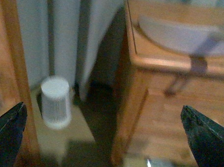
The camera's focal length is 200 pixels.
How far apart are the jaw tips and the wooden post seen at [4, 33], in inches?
10.0
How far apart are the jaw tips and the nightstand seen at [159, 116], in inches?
16.3
